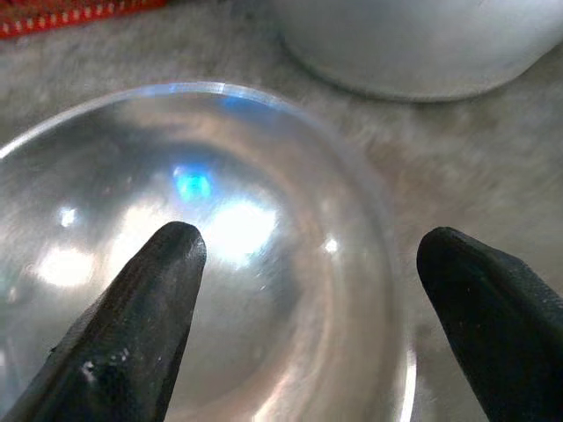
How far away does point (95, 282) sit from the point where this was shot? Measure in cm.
15.8 cm.
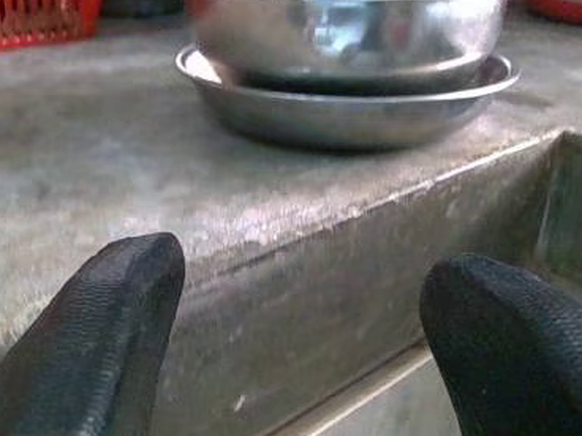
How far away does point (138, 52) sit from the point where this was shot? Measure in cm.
46.2 cm.
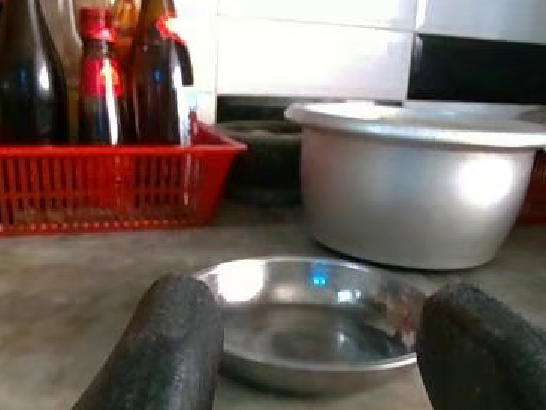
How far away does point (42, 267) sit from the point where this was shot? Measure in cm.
48.2 cm.
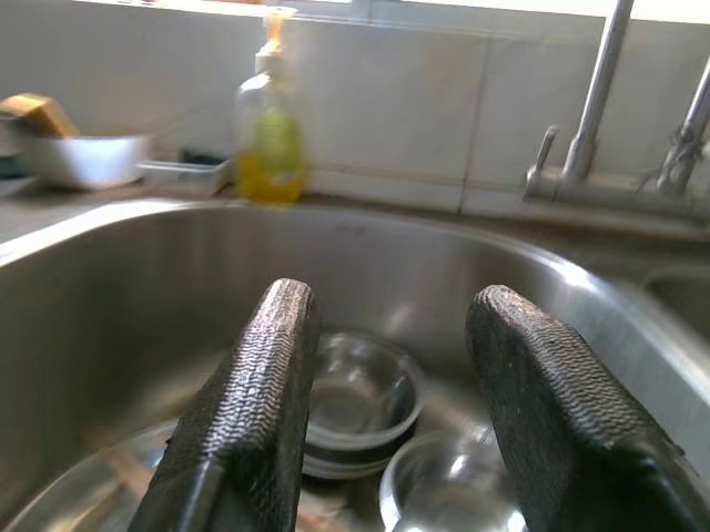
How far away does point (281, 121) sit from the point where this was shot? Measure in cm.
46.0 cm.
